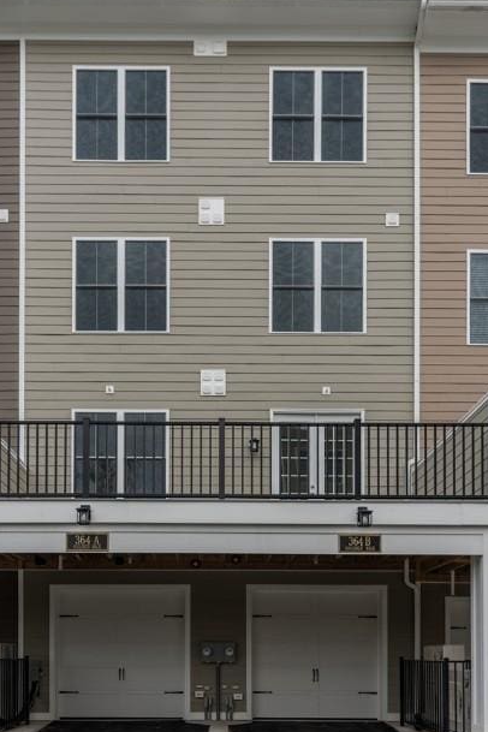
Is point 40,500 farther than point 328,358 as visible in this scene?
No

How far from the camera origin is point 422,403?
14615mm

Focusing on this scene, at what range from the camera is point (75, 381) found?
14553 mm

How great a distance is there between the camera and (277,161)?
587 inches

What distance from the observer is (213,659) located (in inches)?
574

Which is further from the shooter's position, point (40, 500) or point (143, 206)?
point (143, 206)

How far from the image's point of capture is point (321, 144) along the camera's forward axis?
14963 mm

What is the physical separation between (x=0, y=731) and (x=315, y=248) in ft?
25.9

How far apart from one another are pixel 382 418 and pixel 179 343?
317 centimetres

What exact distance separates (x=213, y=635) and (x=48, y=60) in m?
8.86

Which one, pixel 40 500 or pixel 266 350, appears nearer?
pixel 40 500

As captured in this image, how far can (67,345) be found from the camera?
1461 cm

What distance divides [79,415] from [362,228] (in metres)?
4.98

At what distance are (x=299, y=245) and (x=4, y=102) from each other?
4.88 m

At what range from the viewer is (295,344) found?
1469 centimetres

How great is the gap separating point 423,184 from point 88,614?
26.6 ft

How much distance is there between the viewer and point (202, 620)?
1471cm

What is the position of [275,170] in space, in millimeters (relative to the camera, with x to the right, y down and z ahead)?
(473, -2911, 14900)

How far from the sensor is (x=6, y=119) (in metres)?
14.8

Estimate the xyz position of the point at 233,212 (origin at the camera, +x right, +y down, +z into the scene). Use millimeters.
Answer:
(-152, -2280, 14844)

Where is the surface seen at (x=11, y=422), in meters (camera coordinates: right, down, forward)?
(-2.56, 0.62, 10.97)
